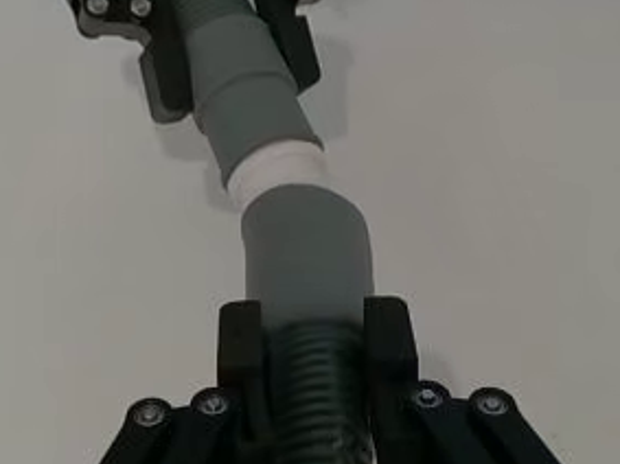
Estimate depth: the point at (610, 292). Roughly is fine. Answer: 12 inches
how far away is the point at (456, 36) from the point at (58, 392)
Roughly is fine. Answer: 9 inches
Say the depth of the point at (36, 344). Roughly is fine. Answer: 11 inches
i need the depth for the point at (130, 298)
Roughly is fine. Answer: 11 inches
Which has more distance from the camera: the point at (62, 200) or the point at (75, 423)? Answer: the point at (62, 200)
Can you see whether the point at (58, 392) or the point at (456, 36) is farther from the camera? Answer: the point at (456, 36)
